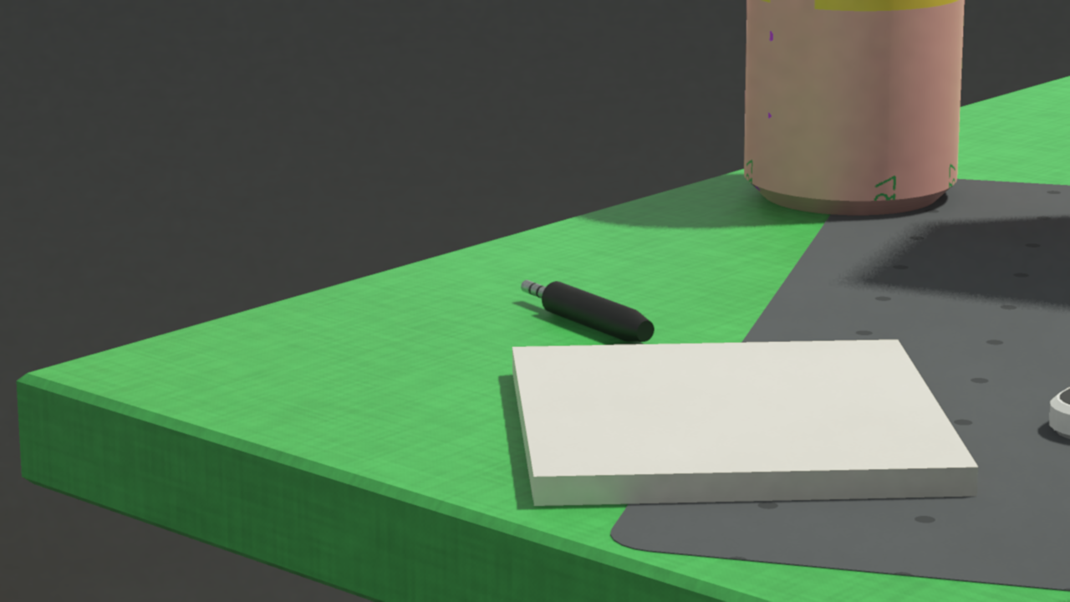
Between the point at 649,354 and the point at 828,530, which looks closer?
the point at 828,530

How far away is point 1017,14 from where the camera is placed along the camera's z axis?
4.939 meters

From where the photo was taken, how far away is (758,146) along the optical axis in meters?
0.865

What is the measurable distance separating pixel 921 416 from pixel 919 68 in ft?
0.729

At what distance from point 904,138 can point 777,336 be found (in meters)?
0.138

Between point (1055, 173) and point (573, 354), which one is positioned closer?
point (573, 354)

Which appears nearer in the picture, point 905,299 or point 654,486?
point 654,486

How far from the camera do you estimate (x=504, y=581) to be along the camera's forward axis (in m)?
0.602

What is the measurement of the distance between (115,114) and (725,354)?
3.524 m

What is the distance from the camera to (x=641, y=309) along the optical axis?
75.9cm

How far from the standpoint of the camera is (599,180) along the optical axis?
373.0cm

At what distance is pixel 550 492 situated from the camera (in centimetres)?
60.8

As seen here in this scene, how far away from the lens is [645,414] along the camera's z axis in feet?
2.126

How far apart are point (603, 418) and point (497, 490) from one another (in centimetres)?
3.8

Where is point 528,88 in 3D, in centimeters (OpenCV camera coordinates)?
(-1.0, -33.0, 432.4)

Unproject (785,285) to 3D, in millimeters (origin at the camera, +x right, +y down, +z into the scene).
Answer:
(70, -4, 780)

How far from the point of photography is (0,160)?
12.651 ft
